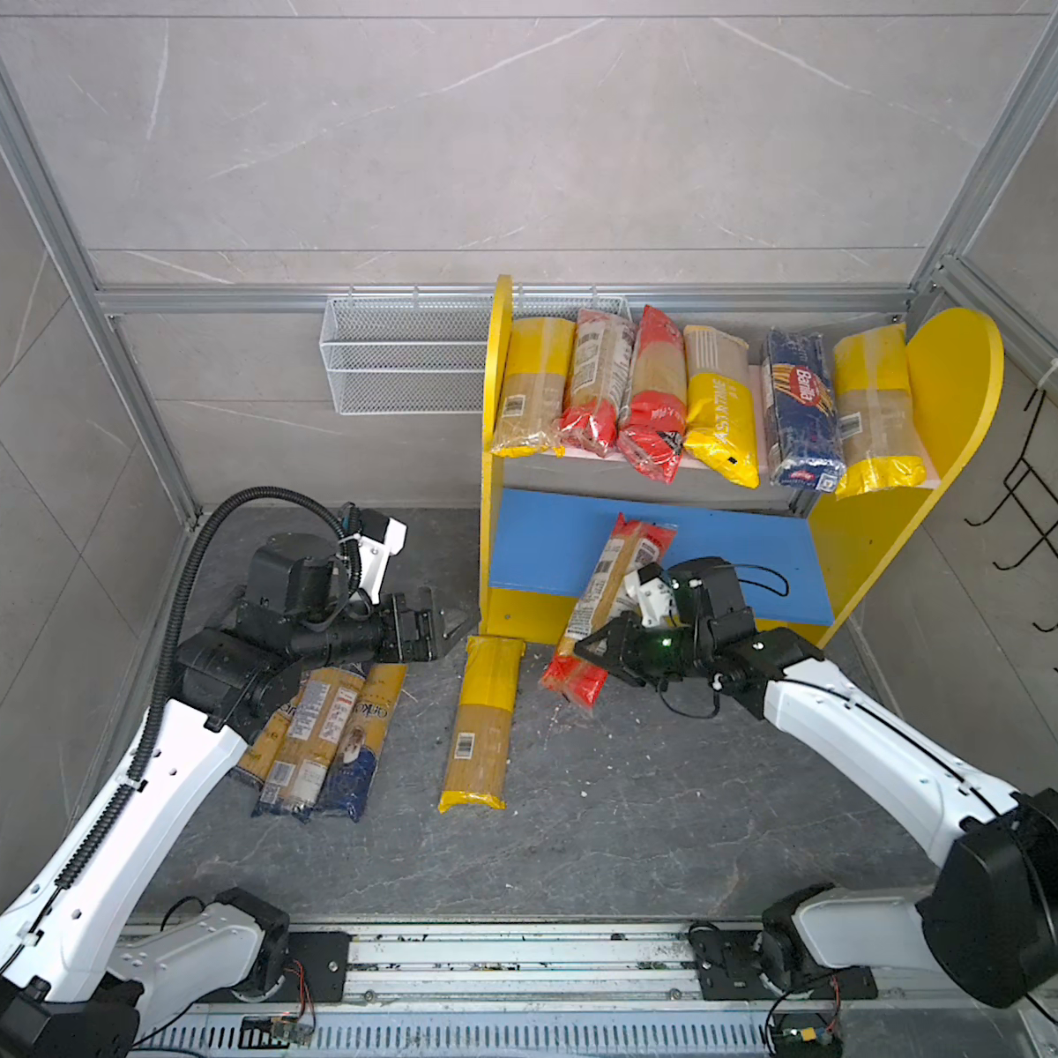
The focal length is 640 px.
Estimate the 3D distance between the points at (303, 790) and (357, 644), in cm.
38.7
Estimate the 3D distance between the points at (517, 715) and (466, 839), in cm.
18.9
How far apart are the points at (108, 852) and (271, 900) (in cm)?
45.7
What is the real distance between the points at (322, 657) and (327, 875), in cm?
41.4
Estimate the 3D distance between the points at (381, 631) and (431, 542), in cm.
60.4
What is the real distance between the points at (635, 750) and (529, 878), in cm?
23.2
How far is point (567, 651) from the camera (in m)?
0.819
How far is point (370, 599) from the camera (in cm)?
59.5
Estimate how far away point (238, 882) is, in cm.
81.7
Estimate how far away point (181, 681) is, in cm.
47.2
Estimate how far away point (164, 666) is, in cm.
46.2
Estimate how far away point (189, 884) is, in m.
0.813
